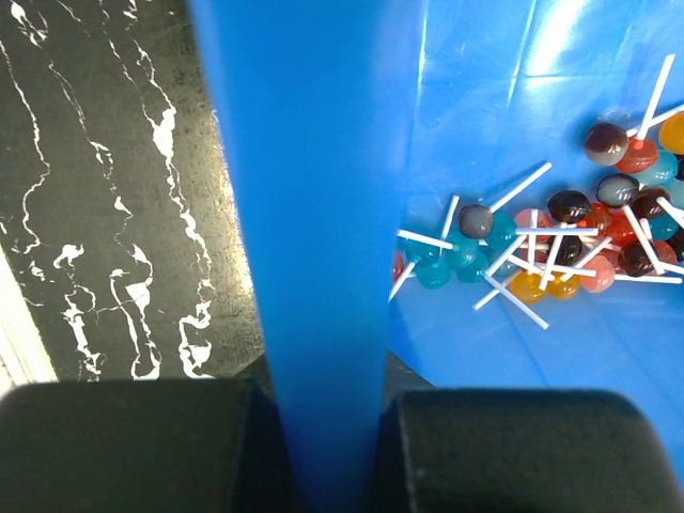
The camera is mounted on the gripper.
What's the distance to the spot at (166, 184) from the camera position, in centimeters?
25.1
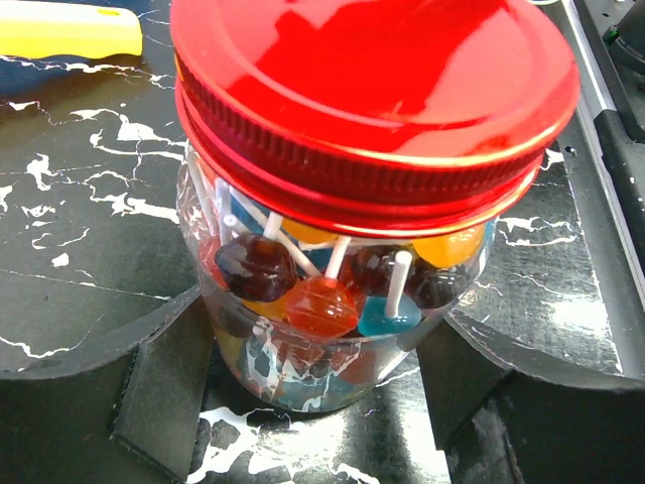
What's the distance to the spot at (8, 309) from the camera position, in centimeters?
15.5
